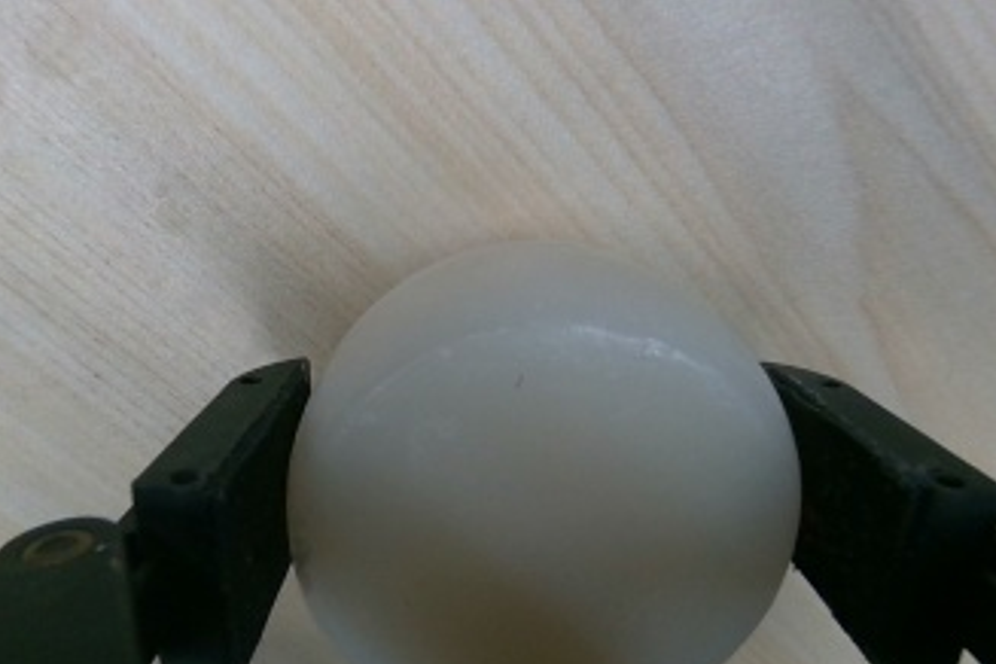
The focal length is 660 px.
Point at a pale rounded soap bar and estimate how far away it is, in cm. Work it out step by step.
Position in the image: (543, 491)
Edges: (290, 485), (796, 485)
Size in the image = 796 - 290 = 506 px
Physical size ≈ 6.1 cm
Distance from the camera = focal length · physical size / size in the image = 660 · 6.1 / 506 = 8.0 cm
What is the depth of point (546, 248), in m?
0.085
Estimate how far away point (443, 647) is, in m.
0.081
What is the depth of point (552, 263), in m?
0.078
